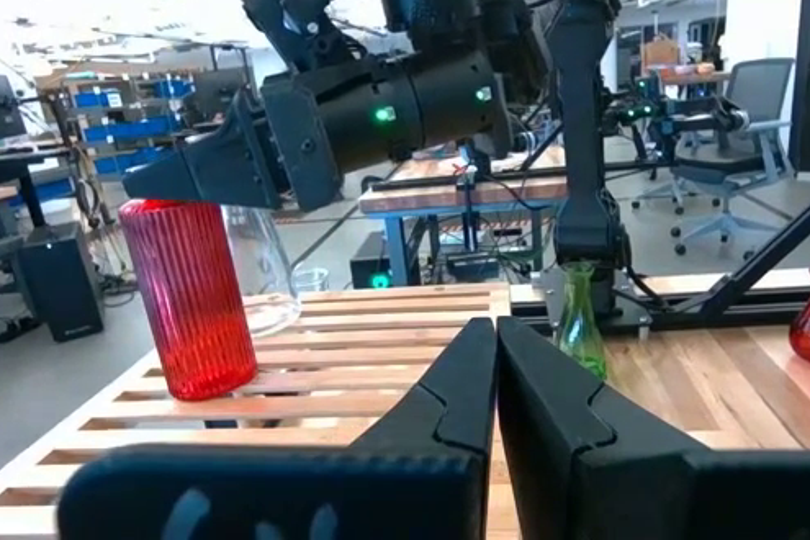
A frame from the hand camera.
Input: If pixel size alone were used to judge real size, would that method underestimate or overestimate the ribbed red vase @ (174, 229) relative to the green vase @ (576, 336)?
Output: overestimate
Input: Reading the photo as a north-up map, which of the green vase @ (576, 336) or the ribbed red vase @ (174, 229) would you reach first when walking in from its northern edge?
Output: the ribbed red vase
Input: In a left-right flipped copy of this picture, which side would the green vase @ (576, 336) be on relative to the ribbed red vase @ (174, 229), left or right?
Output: left
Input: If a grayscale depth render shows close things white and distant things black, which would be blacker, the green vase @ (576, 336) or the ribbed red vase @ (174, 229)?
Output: the green vase
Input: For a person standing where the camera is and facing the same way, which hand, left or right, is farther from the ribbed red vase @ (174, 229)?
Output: right
